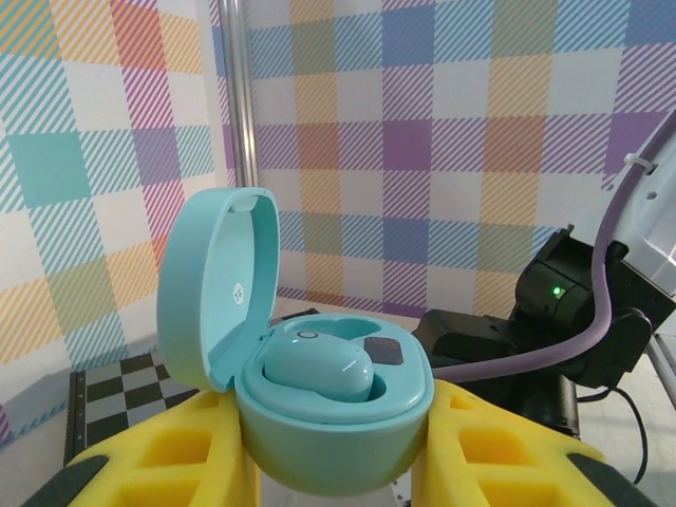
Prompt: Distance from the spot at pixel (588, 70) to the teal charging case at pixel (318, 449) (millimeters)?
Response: 716 millimeters

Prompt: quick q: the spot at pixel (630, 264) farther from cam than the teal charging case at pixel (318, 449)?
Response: yep

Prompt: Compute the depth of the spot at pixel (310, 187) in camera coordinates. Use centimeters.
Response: 84.5 centimeters

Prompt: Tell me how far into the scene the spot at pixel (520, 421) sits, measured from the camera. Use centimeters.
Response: 7.0 centimeters

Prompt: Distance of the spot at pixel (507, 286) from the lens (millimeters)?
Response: 734 millimeters

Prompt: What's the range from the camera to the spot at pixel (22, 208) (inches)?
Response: 19.8 inches

